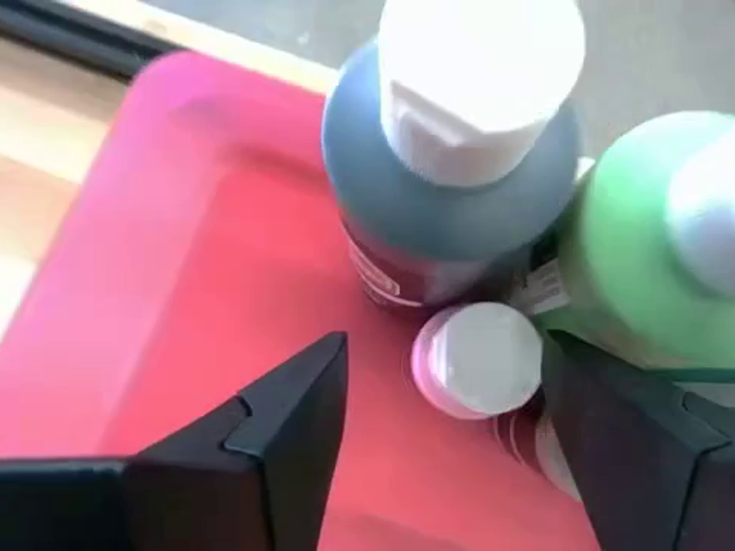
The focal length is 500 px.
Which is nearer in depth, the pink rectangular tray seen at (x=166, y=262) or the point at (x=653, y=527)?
The point at (x=653, y=527), by the look of it.

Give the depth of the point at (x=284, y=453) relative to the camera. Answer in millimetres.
About 67 mm.

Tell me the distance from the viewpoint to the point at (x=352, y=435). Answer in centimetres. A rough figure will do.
Roughly 21 cm.

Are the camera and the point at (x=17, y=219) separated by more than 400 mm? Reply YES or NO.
NO

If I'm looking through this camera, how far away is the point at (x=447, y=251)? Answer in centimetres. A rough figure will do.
It's 9 cm away.

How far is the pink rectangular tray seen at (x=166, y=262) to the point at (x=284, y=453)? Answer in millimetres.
180 mm or so.

